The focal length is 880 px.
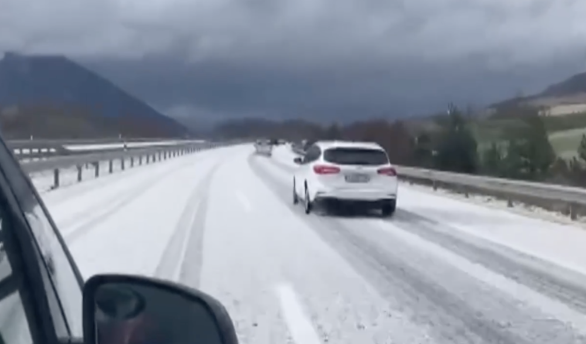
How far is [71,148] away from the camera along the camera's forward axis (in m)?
46.4

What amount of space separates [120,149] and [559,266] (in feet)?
116

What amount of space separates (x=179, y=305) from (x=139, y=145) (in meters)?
66.1

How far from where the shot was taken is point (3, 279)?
2291 millimetres

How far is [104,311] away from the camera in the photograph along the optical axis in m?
2.22

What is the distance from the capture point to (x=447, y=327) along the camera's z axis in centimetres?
800

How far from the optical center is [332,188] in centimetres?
1947

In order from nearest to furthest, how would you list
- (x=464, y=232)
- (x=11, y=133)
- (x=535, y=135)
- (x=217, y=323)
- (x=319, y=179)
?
(x=217, y=323) → (x=464, y=232) → (x=319, y=179) → (x=11, y=133) → (x=535, y=135)

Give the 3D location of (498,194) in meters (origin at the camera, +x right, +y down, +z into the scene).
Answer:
(6.41, 0.71, 27.39)

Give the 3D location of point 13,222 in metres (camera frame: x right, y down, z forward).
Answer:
(-0.72, 0.13, 2.28)

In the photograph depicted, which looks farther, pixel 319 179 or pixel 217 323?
pixel 319 179

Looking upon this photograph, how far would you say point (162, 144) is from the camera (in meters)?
72.4

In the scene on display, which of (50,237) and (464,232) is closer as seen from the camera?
(50,237)

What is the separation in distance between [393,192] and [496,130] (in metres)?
41.5

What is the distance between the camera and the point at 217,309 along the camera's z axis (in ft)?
7.25

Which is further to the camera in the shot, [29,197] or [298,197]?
[298,197]

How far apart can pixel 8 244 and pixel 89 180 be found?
29.9 metres

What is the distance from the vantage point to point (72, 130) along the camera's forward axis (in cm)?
4616

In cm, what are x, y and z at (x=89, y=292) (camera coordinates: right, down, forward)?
(-50, 30, 216)

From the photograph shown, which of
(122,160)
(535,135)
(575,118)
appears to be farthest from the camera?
(575,118)

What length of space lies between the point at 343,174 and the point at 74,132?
33084 millimetres

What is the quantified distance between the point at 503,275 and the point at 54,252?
927 centimetres

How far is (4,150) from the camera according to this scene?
7.80 feet
